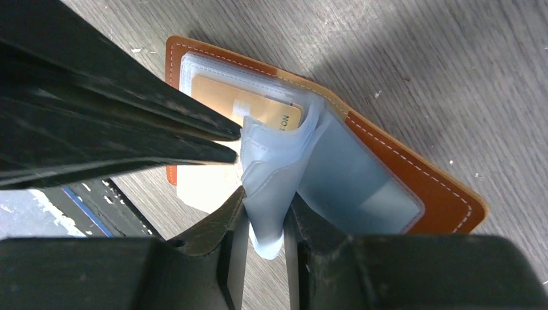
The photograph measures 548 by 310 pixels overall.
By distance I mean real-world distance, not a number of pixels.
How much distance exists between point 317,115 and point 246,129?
0.106ft

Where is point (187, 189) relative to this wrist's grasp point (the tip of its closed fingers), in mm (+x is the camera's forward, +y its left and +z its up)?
(14, 46, 0)

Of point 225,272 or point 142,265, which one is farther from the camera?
point 225,272

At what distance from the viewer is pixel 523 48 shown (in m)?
0.095

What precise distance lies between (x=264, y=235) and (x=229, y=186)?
37 millimetres

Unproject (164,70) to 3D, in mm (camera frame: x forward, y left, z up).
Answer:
(157, 60, 50)

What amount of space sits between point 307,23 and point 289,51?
0.014m

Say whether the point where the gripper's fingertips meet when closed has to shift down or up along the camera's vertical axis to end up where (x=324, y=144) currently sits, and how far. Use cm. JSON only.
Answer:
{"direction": "up", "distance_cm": 2.4}

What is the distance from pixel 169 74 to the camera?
0.148 meters

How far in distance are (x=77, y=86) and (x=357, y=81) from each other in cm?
10.1

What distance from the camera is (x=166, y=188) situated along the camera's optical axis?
0.211 m

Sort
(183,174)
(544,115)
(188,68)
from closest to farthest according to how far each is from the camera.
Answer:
(544,115)
(188,68)
(183,174)

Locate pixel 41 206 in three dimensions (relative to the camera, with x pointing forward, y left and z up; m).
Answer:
(0.306, 0.254, -0.054)

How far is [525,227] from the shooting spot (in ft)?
0.408

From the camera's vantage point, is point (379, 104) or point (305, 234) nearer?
point (305, 234)

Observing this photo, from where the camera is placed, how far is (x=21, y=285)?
31 millimetres

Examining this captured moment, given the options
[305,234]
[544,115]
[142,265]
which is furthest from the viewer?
[544,115]

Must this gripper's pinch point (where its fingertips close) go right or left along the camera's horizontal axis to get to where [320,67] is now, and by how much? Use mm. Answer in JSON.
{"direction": "right", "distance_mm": 25}

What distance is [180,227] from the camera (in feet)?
0.754

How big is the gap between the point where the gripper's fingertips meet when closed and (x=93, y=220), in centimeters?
21.9

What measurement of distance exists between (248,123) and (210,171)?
0.040 meters

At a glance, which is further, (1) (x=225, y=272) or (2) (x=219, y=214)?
(2) (x=219, y=214)

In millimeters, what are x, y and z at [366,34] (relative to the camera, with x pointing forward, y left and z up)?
(111, -38, 50)

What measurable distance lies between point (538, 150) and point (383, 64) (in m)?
0.069

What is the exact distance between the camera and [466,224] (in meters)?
0.088

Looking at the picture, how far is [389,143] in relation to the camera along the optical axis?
0.102 metres

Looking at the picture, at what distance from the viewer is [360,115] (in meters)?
0.115
